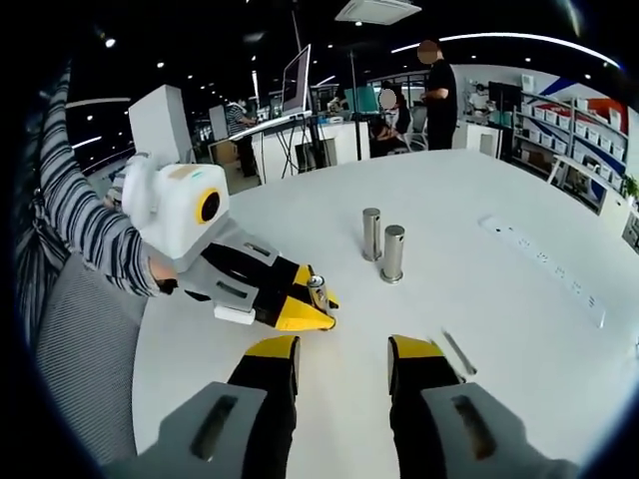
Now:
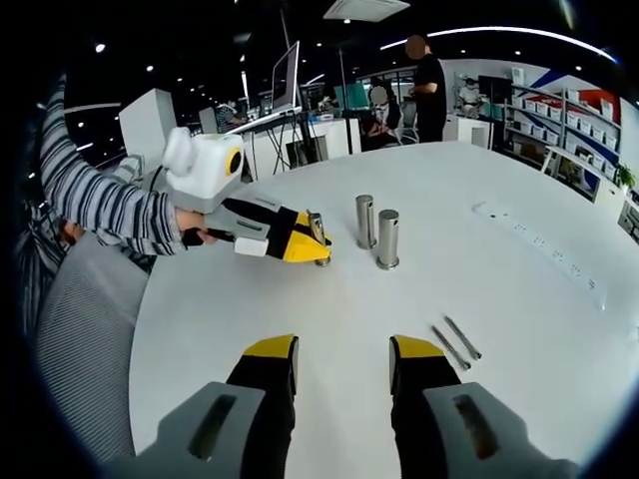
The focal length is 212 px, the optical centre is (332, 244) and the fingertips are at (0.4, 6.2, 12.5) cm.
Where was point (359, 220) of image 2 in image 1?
[366, 232]
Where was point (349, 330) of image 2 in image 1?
[351, 340]
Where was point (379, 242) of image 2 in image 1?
[384, 255]
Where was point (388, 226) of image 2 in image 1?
[394, 241]
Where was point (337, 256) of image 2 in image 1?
[341, 268]
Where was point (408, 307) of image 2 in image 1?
[409, 321]
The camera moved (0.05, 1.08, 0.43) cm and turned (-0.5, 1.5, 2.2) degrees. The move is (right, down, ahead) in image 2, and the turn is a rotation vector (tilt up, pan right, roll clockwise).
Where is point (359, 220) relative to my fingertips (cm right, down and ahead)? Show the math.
Match in image 1: (366, 232)
Lens distortion: small
Corrected for the turn = (366, 232) rotated by (0.5, -1.5, -2.2) degrees = (360, 229)
Shift in y = 229 - 220 = 9 px, too small to triangulate
Depth ≈ 24.2 cm
Right of the camera = (x - centre x) × depth / focal length = (359 - 332) × 24.2 / 212 = 3.1 cm
Down from the camera = (y - centre y) × depth / focal length = (220 - 244) × 24.2 / 212 = -2.7 cm
Offset = (right, down, depth) - fingertips = (3.1, -2.7, 24.2) - (0.4, 6.2, 12.5) = (2.7, -8.9, 11.7) cm
Between the fingers? no
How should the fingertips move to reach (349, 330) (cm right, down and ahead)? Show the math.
Match in image 1: (351, 340)
Lens distortion: small
Corrected for the turn = (351, 340) rotated by (0.5, -1.5, -2.2) degrees = (349, 337)
Shift in y = 337 - 330 = 7 px, too small to triangulate
Depth ≈ 17.6 cm
Right of the camera ≈ 1.5 cm
Down from the camera ≈ 7.6 cm
Offset = (right, down, depth) - fingertips = (1.5, 7.6, 17.6) - (0.4, 6.2, 12.5) = (1.1, 1.4, 5.1) cm
Between the fingers? no
